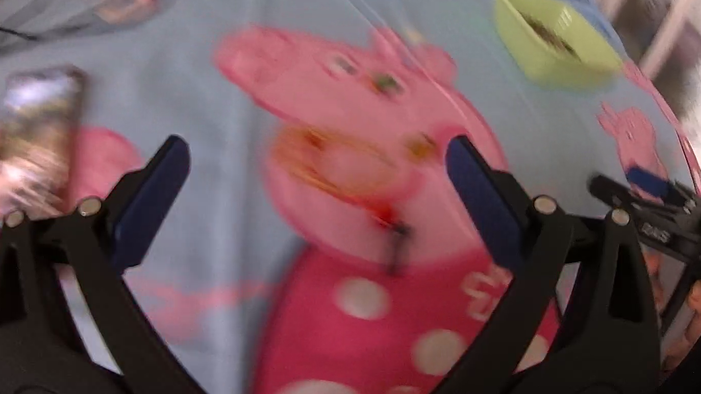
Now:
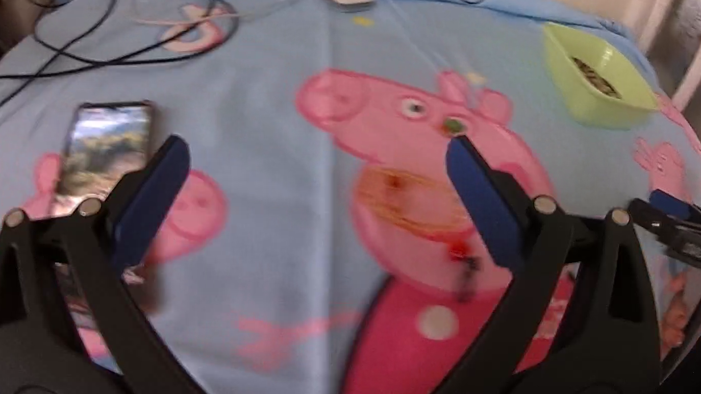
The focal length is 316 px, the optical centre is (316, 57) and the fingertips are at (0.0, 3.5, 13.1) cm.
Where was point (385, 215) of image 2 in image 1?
[304, 177]
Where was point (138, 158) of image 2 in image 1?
[66, 126]
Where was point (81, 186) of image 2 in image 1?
[15, 153]
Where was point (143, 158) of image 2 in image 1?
[70, 125]
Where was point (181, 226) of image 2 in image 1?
[95, 187]
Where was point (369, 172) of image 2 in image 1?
[288, 131]
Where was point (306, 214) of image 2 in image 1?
[216, 175]
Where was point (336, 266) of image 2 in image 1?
[248, 232]
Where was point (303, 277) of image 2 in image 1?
[210, 242]
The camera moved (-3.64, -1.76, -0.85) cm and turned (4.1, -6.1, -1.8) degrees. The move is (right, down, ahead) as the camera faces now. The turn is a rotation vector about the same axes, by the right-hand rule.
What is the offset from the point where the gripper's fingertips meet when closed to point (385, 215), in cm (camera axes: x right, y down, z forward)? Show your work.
In image 1: (304, 177)
Lens distortion: too large to triangulate
Depth by eye: about 18.2 cm
Right of the camera: about 4.5 cm
Down from the camera: about 10.2 cm
Offset = (right, down, depth) - fingertips = (4.5, 10.2, 18.2) - (0.0, 3.5, 13.1) = (4.5, 6.7, 5.1) cm
Between the fingers? no
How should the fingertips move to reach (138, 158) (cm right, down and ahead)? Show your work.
In image 1: (66, 126)
Lens distortion: too large to triangulate
Depth by eye: about 18.5 cm
Right of the camera: about -12.3 cm
Down from the camera: about 7.1 cm
Offset = (right, down, depth) - fingertips = (-12.3, 7.1, 18.5) - (0.0, 3.5, 13.1) = (-12.3, 3.6, 5.4) cm
Between the fingers? no
